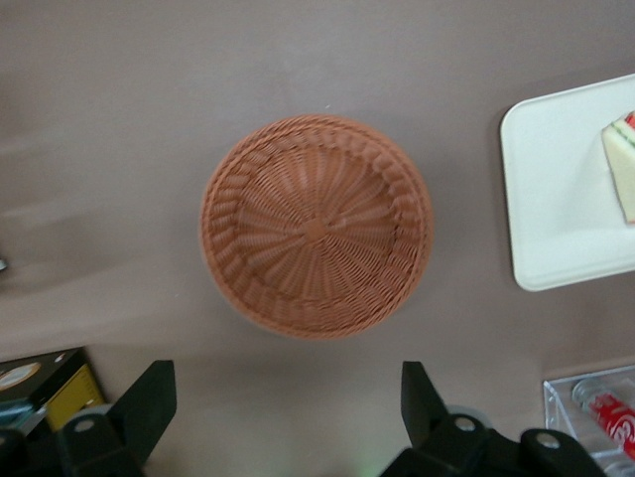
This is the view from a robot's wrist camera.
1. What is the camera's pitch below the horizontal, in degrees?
74
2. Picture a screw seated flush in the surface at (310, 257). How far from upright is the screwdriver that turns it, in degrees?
2
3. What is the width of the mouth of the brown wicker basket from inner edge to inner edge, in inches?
10.7
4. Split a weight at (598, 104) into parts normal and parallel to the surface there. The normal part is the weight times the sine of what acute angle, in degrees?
89
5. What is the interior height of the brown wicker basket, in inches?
1.8
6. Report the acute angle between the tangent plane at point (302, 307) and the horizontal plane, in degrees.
46
